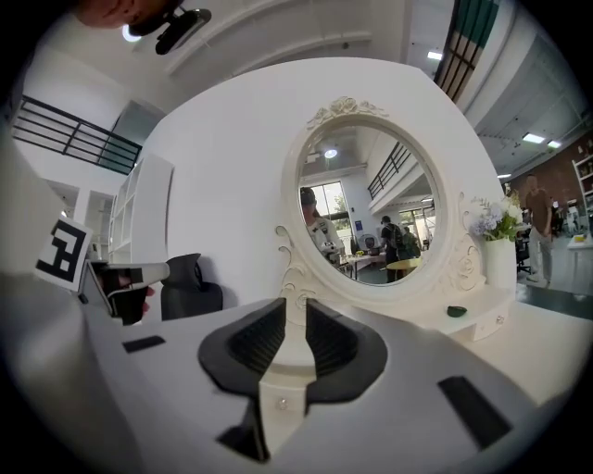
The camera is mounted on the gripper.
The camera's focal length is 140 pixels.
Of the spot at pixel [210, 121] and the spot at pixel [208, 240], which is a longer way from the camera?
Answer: the spot at pixel [210, 121]
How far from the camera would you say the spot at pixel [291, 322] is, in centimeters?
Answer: approx. 38.1 cm
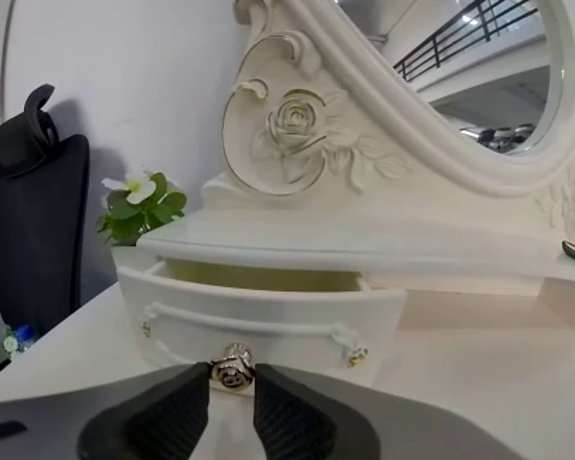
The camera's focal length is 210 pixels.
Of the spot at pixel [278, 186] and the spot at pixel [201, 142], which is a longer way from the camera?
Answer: the spot at pixel [201, 142]
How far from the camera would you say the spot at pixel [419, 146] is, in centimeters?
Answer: approx. 22.8 cm
